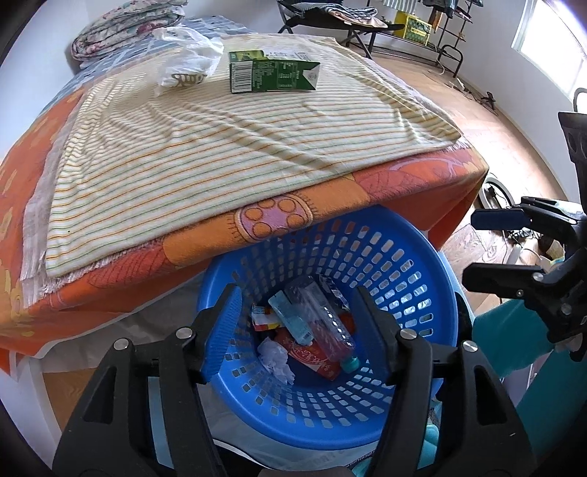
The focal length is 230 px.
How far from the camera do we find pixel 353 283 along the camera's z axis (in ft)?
1.212

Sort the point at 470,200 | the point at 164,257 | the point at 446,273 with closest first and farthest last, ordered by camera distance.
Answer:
the point at 164,257, the point at 446,273, the point at 470,200

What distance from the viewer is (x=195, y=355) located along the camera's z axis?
6.6 centimetres

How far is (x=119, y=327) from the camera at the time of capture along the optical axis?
1.157ft

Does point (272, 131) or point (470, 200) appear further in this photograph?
point (470, 200)

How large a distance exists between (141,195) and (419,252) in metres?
0.278

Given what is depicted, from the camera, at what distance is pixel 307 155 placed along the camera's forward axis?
0.181m

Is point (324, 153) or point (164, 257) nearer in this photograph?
point (164, 257)

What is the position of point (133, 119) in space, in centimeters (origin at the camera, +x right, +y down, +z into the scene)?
(-19.1, -13.3, 19.3)

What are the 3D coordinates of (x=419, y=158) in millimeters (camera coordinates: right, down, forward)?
(140, -83, 218)

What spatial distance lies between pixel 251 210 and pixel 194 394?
12.6 centimetres

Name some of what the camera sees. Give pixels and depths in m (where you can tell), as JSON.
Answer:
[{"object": "blue perforated basket", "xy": [414, 278], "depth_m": 0.242}, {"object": "clear plastic bag", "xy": [187, 55]}, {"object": "green carton", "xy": [271, 72], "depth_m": 0.212}, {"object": "light-blue pouch", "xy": [289, 319], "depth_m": 0.352}, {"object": "striped cream cloth", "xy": [219, 146], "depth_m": 0.181}, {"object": "clear plastic bottle", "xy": [323, 323]}]

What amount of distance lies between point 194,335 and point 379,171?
194 millimetres

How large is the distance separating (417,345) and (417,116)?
0.307 m

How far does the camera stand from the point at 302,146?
19.1 centimetres

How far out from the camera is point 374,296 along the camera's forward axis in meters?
0.334

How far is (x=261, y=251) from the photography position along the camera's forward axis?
26.0 centimetres

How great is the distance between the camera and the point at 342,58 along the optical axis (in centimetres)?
34.4
